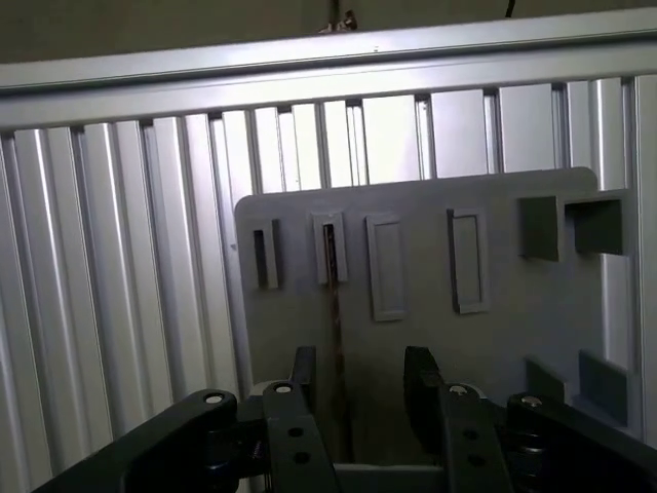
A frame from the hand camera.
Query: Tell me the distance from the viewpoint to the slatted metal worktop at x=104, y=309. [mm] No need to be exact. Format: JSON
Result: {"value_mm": 239}
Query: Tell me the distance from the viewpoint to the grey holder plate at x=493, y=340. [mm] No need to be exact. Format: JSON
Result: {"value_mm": 234}
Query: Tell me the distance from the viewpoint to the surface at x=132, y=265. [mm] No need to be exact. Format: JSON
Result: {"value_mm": 237}
